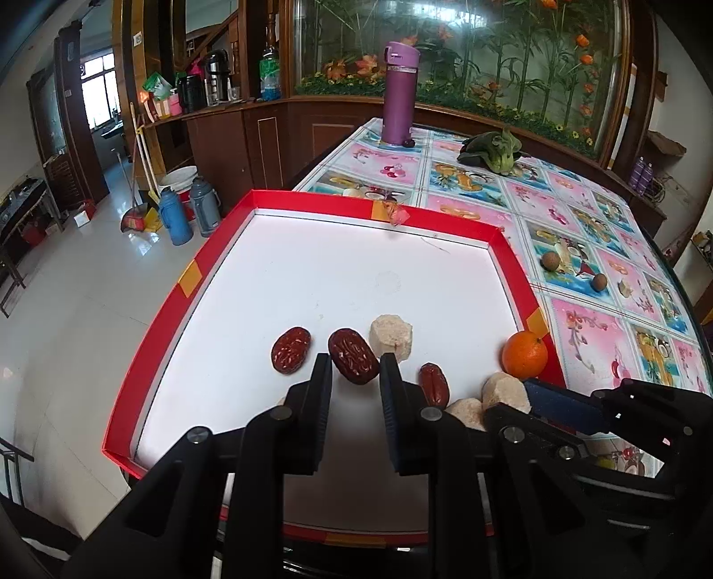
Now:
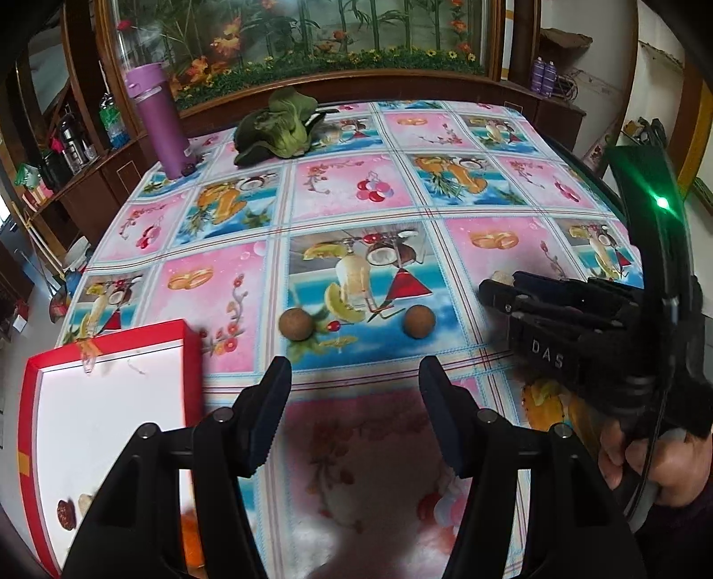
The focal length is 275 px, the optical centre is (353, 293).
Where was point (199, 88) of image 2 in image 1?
[362, 81]
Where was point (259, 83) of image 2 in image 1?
[416, 101]
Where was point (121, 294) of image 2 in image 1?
[383, 197]
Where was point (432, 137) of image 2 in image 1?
[577, 199]
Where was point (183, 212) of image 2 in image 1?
[425, 170]
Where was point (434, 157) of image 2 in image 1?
[582, 213]
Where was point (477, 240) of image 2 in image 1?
[611, 264]
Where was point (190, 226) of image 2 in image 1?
[440, 182]
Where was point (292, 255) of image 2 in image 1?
[530, 230]
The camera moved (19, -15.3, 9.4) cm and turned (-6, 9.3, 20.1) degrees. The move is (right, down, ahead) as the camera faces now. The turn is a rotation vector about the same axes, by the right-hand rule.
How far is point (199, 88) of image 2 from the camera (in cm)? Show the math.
Same point in image 1: (362, 81)
Lens distortion: too large to triangulate
Estimated depth ≈ 81.1 cm
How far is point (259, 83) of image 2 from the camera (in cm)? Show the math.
Same point in image 1: (416, 101)
Lens distortion: too large to triangulate
Estimated depth ≈ 88.5 cm
